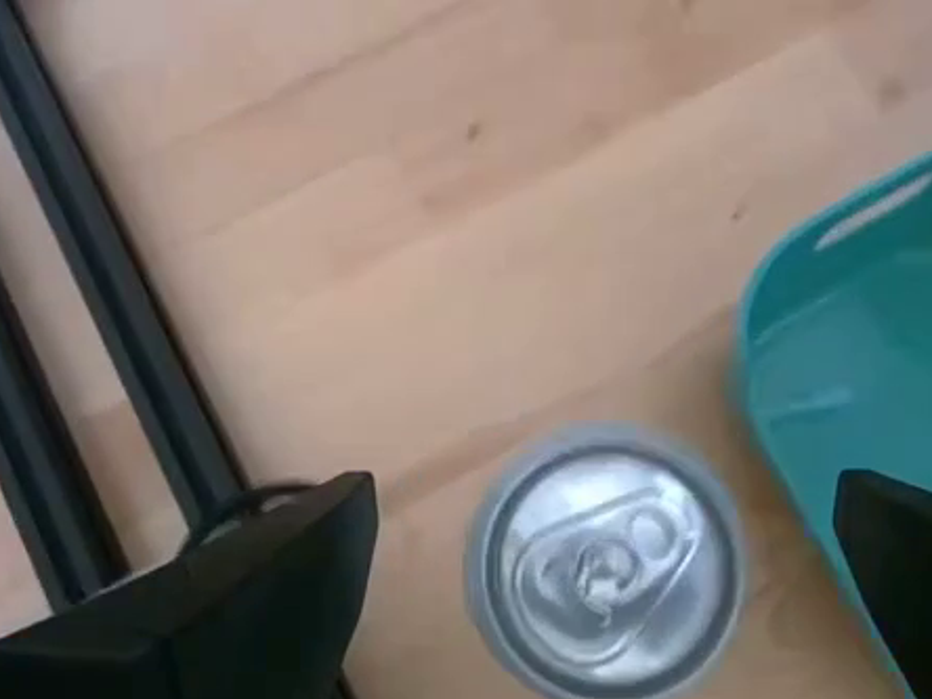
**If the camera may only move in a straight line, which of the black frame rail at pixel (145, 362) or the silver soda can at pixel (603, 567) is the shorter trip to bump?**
the silver soda can

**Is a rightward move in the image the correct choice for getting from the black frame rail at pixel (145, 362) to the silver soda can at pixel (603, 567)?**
yes

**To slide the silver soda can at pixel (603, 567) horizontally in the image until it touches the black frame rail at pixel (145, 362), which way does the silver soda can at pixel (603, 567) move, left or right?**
left

